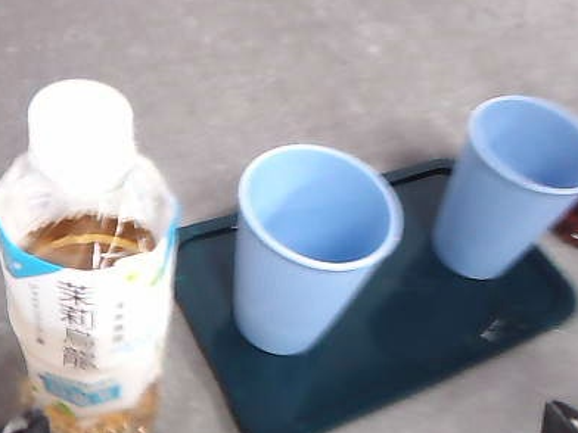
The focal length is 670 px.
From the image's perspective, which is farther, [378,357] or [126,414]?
[378,357]

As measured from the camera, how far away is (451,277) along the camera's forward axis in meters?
0.47

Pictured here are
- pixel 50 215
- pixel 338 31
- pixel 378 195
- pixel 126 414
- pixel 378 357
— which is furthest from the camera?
pixel 338 31

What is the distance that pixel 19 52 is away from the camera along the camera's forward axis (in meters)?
0.54

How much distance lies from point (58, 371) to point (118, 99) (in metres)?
0.12

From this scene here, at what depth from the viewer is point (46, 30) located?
1.843 ft

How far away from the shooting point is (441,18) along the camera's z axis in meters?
0.70

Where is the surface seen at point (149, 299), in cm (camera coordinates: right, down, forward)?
(-5.2, 3.1, 24.8)

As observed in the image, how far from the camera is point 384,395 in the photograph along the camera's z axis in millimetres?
398

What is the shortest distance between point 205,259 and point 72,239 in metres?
0.22

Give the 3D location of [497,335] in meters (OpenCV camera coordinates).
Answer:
(0.141, 0.080, 0.446)

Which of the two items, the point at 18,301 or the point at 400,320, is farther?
the point at 400,320

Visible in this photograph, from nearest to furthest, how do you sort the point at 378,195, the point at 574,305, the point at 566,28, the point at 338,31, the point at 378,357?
the point at 378,195
the point at 378,357
the point at 574,305
the point at 338,31
the point at 566,28

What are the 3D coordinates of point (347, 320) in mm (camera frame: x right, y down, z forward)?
(38, 68, 430)

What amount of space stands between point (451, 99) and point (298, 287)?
350 mm

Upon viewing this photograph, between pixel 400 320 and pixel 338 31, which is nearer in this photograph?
pixel 400 320

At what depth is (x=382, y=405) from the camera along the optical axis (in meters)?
0.39

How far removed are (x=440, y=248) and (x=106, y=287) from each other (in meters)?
0.30

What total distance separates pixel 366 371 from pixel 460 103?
308mm

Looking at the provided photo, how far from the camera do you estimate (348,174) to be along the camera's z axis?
372mm

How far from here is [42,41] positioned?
0.55 metres

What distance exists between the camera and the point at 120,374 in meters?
0.28

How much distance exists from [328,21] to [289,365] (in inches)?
14.99
